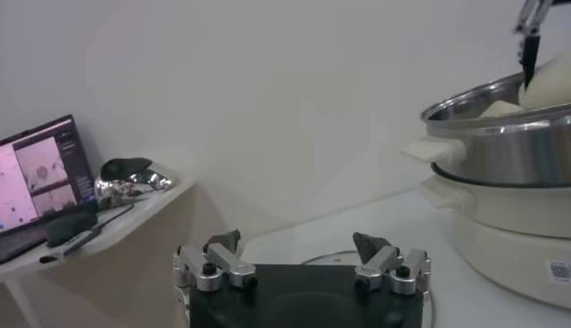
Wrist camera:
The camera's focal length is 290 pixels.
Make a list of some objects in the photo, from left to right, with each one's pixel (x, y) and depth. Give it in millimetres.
laptop: [45, 176], 754 mm
black handheld tool: [77, 241], 433 mm
silver black shiny object: [110, 194], 698 mm
white electric steamer pot: [506, 180], 283 mm
silver black shiny object: [525, 149], 260 mm

